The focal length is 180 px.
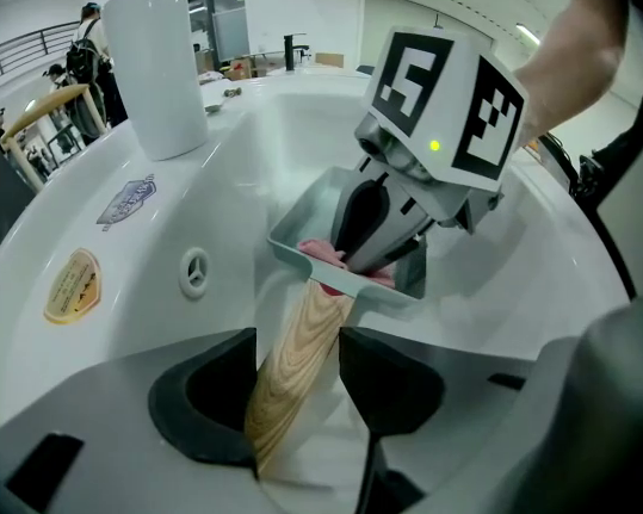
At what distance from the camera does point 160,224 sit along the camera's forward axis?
62mm

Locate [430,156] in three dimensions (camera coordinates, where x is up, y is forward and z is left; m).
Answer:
(0.042, 0.066, -0.049)

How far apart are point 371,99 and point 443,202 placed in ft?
0.255

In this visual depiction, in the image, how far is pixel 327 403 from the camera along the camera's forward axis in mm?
139

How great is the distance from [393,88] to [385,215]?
0.083 meters

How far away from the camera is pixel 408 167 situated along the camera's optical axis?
0.097 metres

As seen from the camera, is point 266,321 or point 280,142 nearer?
point 266,321

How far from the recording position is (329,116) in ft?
0.795

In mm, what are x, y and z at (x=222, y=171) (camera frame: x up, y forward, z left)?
(62, 109, 71)

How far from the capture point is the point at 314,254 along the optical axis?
164 mm

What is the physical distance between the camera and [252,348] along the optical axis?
0.283 ft

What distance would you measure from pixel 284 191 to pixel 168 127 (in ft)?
0.686

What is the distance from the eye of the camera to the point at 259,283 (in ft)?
0.587

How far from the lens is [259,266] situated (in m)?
0.179

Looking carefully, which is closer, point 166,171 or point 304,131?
point 166,171

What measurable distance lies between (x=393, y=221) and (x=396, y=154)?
0.150ft

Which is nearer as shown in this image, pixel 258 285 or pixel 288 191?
pixel 258 285
